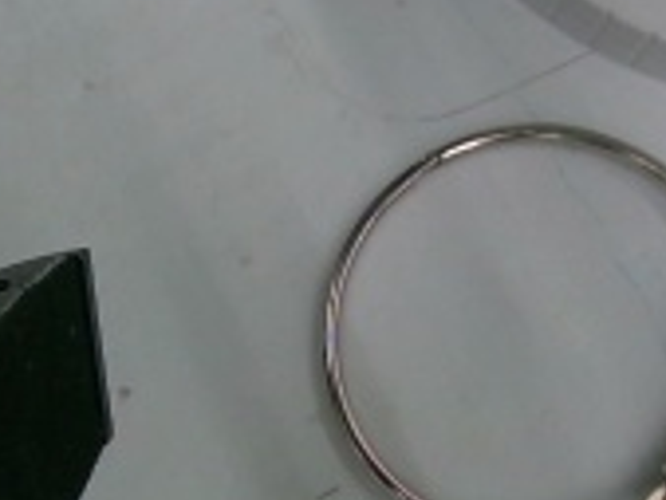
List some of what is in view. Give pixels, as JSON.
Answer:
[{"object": "key ring", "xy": [522, 328]}]

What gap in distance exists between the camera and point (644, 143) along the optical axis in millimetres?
181

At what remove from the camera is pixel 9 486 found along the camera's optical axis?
7.9 centimetres

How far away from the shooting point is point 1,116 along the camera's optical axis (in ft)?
0.60

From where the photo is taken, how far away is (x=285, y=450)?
167 mm

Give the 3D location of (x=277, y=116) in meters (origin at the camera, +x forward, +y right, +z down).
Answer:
(0.182, -0.011, -0.028)

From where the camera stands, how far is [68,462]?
0.09 metres

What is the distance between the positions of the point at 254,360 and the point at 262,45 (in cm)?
6.8

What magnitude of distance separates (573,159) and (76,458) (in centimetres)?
12.5

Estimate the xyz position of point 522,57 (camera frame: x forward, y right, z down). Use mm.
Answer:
(185, 42, -42)

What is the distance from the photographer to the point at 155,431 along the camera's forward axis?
16.8 cm

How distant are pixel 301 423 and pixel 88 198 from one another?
63 mm

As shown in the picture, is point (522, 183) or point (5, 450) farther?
point (522, 183)

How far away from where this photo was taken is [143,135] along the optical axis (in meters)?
0.18

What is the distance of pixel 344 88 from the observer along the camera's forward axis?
0.603 ft

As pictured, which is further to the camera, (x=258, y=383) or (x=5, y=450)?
(x=258, y=383)
